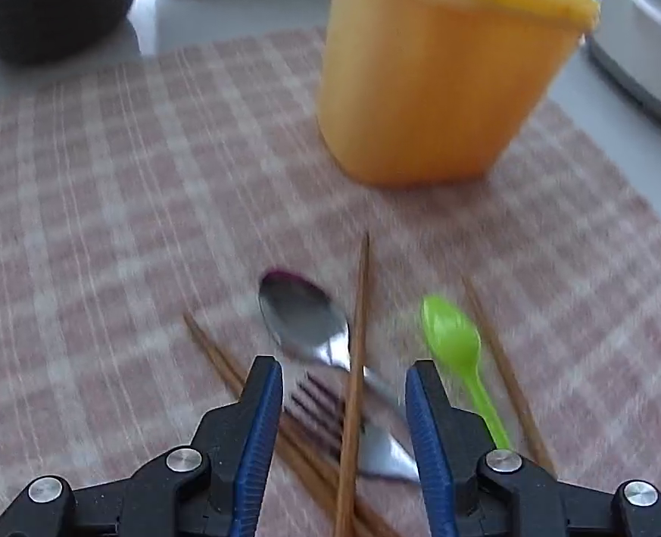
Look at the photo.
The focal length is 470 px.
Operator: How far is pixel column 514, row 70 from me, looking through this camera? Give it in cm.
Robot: 20.9 cm
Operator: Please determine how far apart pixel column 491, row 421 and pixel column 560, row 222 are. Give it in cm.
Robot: 16.9 cm
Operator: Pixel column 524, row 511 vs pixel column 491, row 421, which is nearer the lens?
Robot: pixel column 524, row 511
